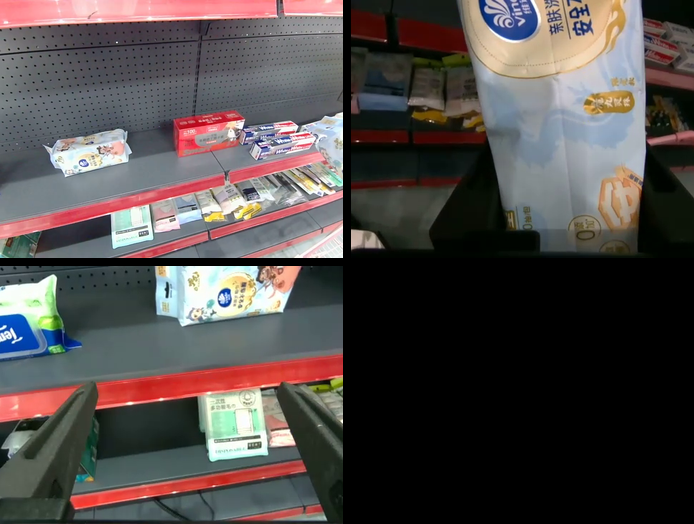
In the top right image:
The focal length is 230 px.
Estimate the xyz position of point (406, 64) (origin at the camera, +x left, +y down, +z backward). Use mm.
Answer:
(362, -204, -762)

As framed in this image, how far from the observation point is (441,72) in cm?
81.0

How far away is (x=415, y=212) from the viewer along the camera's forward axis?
1.047m

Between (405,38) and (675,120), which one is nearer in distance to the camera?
(405,38)

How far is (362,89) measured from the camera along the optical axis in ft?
2.245

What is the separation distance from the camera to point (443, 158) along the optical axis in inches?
42.57

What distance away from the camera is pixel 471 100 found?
0.729 metres

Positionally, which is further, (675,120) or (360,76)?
(675,120)

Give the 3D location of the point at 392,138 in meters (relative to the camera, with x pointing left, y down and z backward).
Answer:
(0.382, 0.029, -0.717)

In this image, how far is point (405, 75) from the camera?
2.437ft

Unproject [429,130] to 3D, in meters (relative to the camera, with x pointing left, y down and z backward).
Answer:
(0.285, 0.004, -0.738)

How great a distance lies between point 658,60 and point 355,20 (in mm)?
610

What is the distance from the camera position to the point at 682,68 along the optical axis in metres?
0.571

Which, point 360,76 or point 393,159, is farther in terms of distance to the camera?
point 393,159

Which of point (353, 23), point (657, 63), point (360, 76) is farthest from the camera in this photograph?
point (360, 76)

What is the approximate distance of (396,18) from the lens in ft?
1.210

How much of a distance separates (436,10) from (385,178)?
836 mm

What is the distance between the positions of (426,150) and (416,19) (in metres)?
0.791

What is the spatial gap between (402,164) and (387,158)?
0.213ft

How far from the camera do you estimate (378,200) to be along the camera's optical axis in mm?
1019

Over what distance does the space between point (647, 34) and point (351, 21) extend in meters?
0.568

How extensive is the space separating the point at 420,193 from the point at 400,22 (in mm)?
879

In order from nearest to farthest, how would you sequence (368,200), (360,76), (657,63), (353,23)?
(353,23), (657,63), (360,76), (368,200)
